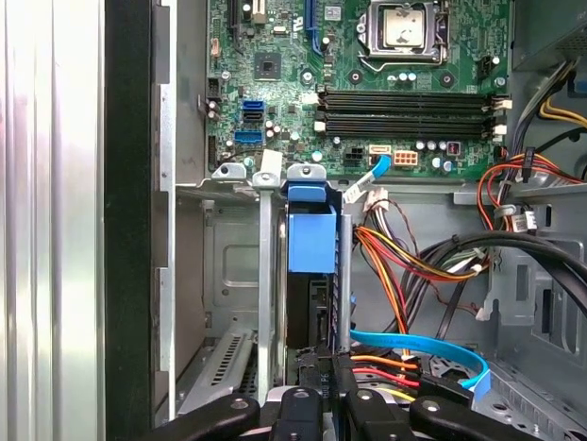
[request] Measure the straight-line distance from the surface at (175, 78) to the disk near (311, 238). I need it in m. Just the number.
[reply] 0.090
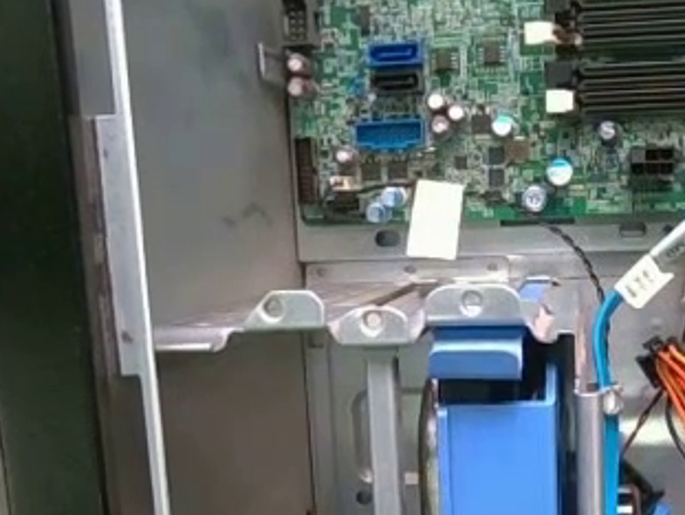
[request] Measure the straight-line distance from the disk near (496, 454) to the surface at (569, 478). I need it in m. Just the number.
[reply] 0.019
